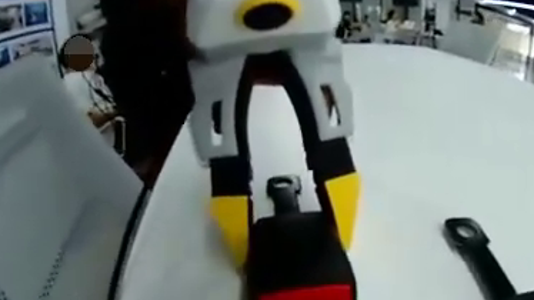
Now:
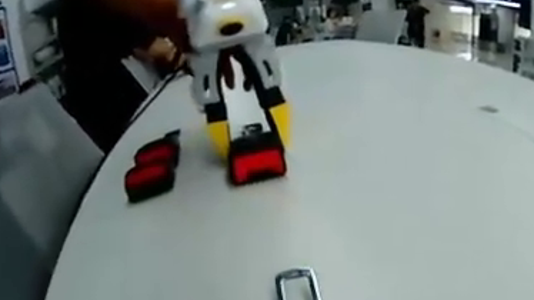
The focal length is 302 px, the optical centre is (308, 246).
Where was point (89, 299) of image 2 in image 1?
out of view
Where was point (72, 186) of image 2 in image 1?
[84, 278]
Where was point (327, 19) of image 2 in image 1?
[389, 20]
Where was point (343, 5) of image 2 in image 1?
[404, 7]
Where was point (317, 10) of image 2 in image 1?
[377, 10]
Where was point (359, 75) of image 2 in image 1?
[506, 117]
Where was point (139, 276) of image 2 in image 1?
out of view
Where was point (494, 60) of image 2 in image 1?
out of view
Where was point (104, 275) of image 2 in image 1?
out of view
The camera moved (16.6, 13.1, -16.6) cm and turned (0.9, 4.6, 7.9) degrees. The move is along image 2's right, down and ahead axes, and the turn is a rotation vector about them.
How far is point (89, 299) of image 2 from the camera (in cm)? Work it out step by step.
Match in image 1: out of view, so can't triangulate
Depth by eye ≈ 18.0 cm
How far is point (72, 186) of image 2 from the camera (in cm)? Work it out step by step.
Match in image 1: (84, 278)
Lens distortion: too large to triangulate
Depth by eye ≈ 32.0 cm
